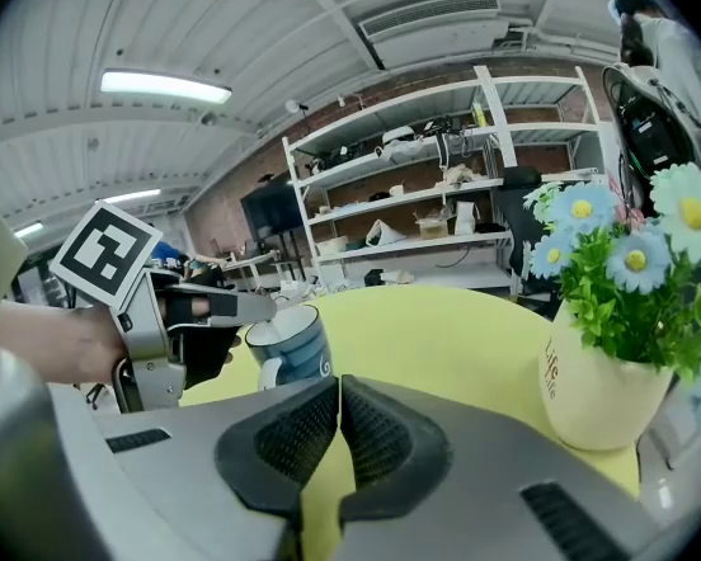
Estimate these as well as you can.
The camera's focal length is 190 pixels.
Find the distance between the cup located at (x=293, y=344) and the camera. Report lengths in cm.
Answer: It's about 16.9 cm away.
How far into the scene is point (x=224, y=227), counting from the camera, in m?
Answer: Roughly 3.991 m.
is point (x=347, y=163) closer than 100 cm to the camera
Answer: No.
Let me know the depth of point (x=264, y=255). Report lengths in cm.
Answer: The depth is 321.1 cm.
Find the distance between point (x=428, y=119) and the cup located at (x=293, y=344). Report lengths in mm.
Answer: The distance is about 2776 mm.
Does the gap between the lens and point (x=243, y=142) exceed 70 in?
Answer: Yes.
